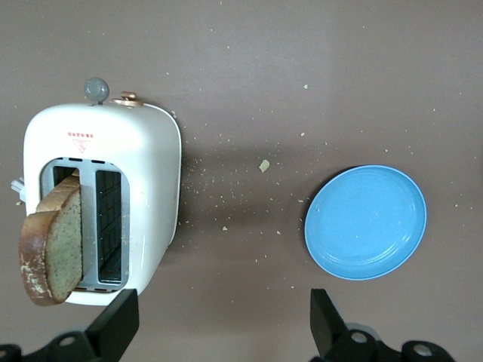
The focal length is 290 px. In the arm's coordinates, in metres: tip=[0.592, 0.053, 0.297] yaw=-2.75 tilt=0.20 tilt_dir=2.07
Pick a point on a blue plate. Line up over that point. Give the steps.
Blue plate: at (366, 220)
Spot straight below the gripper: (232, 168)
Offset right in the image ≈ 0.219 m
Offset up in the image ≈ -0.094 m
Image right, in the arm's axes = (cos(yaw), sin(yaw)) = (cos(-2.75), sin(-2.75)) = (-0.924, -0.382)
Image up, in the arm's axes = (-sin(yaw), cos(yaw)) = (0.382, -0.924)
Move = offset right × image right + offset up × image up = 0.219 × (-0.924, -0.382) + (-0.094) × (0.382, -0.924) = (-0.238, 0.003) m
New position = tip + move = (0.592, 0.053) + (-0.238, 0.003) = (0.354, 0.056) m
Length of the move = √((-0.238)² + 0.003²) = 0.238 m
Already lined up (within 0.02 m)? 0.238 ≥ 0.02, so no
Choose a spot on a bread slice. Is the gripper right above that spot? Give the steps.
Bread slice: at (50, 237)
Spot straight below the gripper: (232, 168)
Offset right in the image ≈ -0.153 m
Offset up in the image ≈ -0.005 m
Image right, in the arm's axes = (cos(yaw), sin(yaw)) = (cos(-2.75), sin(-2.75)) = (-0.924, -0.382)
Image up, in the arm's axes = (-sin(yaw), cos(yaw)) = (0.382, -0.924)
Move = offset right × image right + offset up × image up = -0.153 × (-0.924, -0.382) + (-0.005) × (0.382, -0.924) = (0.139, 0.063) m
New position = tip + move = (0.592, 0.053) + (0.139, 0.063) = (0.731, 0.116) m
Length of the move = √(0.139² + 0.063²) = 0.153 m
Lined up (within 0.02 m)? 0.153 ≥ 0.02, so no
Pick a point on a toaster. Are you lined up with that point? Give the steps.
Toaster: at (121, 142)
Spot straight below the gripper: (232, 168)
Offset right in the image ≈ -0.102 m
Offset up in the image ≈ 0.067 m
Image right, in the arm's axes = (cos(yaw), sin(yaw)) = (cos(-2.75), sin(-2.75)) = (-0.924, -0.382)
Image up, in the arm's axes = (-sin(yaw), cos(yaw)) = (0.382, -0.924)
Move = offset right × image right + offset up × image up = -0.102 × (-0.924, -0.382) + 0.067 × (0.382, -0.924) = (0.120, -0.023) m
New position = tip + move = (0.592, 0.053) + (0.120, -0.023) = (0.712, 0.030) m
Length of the move = √(0.120² + (-0.023)²) = 0.122 m
Lined up (within 0.02 m)? 0.122 ≥ 0.02, so no
